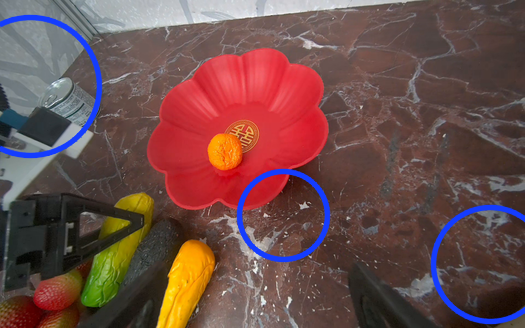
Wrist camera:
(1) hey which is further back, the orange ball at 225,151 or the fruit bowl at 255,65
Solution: The fruit bowl.
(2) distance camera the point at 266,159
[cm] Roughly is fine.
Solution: 27 centimetres.
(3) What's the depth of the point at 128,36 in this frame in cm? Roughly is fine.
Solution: 53 centimetres.
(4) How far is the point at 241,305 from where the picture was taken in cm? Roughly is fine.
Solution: 21 centimetres.
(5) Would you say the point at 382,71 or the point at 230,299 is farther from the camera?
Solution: The point at 382,71.
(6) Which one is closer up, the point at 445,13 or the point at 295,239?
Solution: The point at 295,239.
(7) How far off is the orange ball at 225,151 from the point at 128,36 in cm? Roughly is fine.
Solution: 55 centimetres.
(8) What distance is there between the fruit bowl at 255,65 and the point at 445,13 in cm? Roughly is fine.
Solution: 33 centimetres.
